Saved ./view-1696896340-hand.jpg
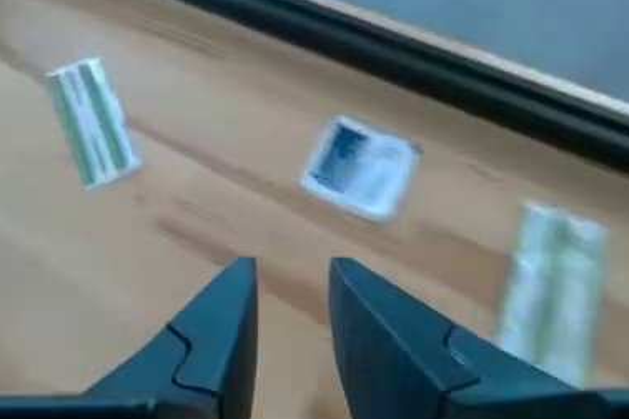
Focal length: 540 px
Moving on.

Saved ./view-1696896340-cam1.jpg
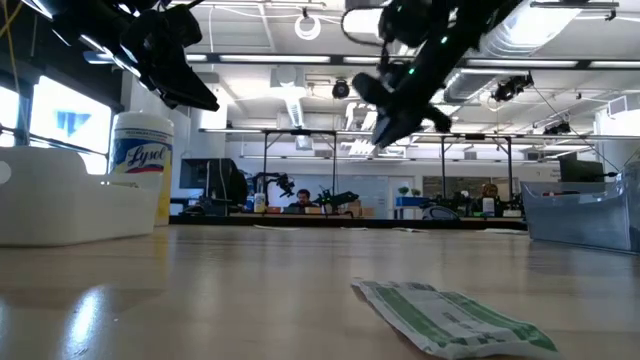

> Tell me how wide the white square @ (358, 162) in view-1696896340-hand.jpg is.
2.1 in
